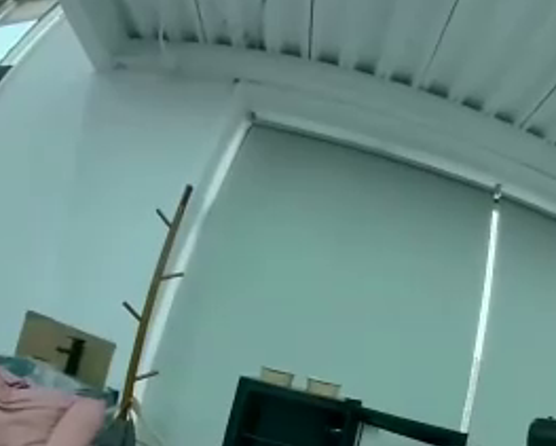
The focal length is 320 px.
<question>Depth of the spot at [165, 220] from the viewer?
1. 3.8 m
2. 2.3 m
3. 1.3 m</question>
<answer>3</answer>
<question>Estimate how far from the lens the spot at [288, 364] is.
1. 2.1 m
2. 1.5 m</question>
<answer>2</answer>
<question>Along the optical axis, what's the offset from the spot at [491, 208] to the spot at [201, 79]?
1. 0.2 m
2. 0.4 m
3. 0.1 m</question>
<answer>2</answer>
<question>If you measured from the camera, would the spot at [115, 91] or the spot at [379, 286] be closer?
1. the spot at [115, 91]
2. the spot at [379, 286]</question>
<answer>2</answer>
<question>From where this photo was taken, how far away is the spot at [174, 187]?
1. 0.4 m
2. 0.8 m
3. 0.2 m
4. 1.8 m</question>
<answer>4</answer>
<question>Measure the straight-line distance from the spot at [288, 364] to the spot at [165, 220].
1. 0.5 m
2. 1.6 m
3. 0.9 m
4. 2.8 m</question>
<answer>3</answer>
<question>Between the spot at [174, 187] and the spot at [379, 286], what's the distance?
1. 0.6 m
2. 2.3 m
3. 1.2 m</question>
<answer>3</answer>
